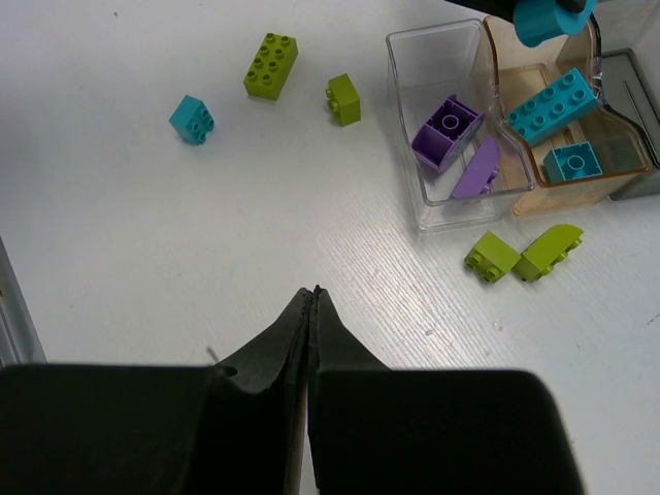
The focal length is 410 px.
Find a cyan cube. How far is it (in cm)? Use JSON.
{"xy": [191, 119], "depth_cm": 37.0}
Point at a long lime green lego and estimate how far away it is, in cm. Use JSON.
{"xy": [271, 66], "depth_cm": 39.4}
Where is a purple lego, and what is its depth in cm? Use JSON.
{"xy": [443, 138], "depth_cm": 32.3}
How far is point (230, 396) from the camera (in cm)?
4.1
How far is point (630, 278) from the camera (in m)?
0.320
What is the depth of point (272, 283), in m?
0.347
